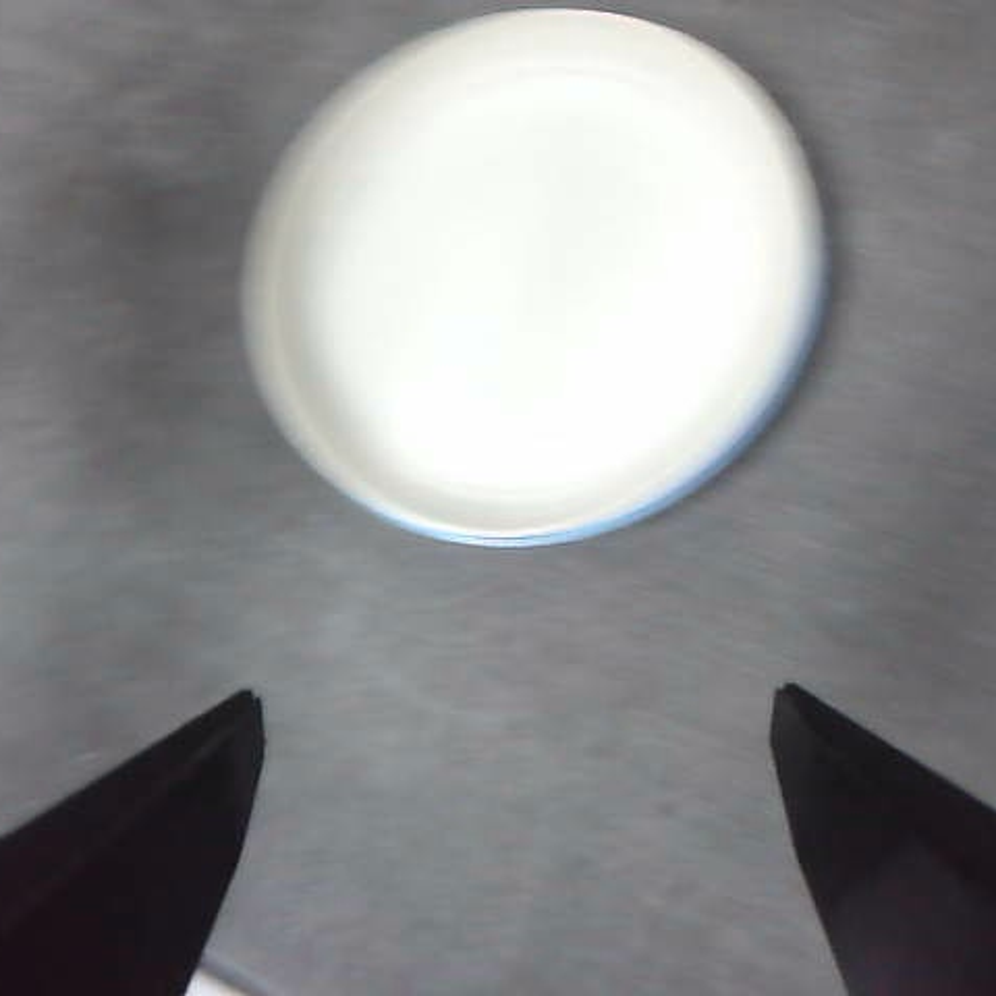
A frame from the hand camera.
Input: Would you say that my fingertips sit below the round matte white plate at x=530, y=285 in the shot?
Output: Yes.
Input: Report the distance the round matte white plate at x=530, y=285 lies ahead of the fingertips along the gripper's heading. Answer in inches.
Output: 10.4 in.
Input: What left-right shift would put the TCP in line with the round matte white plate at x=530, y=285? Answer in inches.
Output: 0.2 in to the right.
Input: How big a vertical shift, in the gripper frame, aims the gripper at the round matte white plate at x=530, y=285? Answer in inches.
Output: 0.7 in up.
